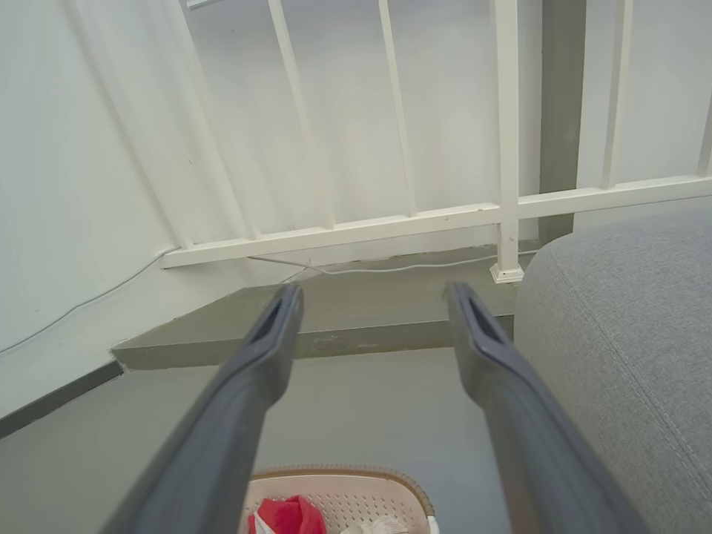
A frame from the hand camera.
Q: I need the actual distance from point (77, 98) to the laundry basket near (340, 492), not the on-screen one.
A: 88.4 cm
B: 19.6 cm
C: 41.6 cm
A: A
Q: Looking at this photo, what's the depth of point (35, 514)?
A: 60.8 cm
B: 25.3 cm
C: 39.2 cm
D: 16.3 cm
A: A
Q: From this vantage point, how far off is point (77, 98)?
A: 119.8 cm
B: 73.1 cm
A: B
